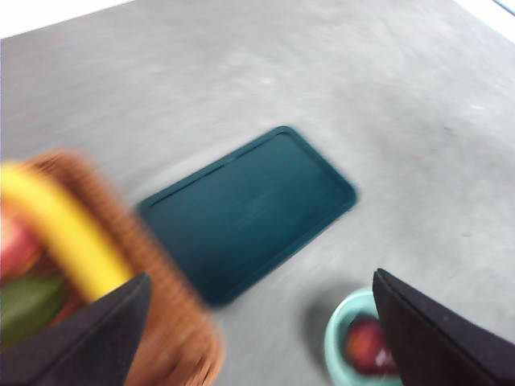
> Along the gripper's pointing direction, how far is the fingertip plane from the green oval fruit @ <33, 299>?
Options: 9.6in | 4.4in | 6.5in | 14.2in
6.5in
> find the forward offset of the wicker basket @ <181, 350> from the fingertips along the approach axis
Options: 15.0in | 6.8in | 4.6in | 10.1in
6.8in
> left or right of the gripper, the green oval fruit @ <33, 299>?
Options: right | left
left
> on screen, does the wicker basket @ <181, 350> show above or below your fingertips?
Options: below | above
below
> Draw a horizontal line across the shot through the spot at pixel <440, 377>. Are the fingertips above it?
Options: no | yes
yes
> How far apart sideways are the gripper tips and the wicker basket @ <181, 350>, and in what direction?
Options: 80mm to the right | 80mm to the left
80mm to the left
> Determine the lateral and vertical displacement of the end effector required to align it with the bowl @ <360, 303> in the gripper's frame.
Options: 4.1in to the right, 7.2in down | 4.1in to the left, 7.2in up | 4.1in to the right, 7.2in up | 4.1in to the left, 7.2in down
4.1in to the right, 7.2in down
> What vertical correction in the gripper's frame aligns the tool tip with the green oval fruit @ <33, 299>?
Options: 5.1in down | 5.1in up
5.1in down
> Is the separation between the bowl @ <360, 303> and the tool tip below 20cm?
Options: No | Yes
No
